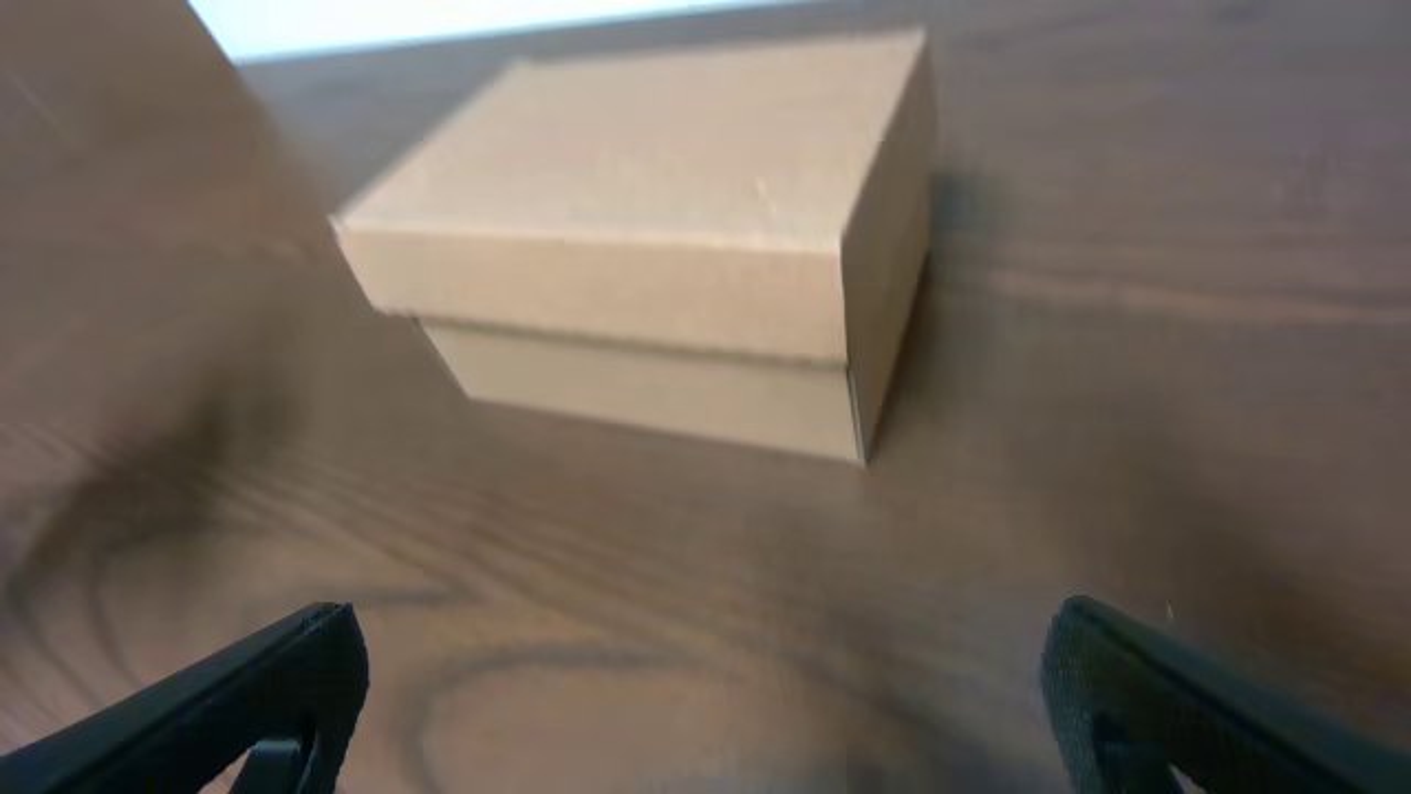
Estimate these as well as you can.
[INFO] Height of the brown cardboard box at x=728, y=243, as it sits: 11 cm
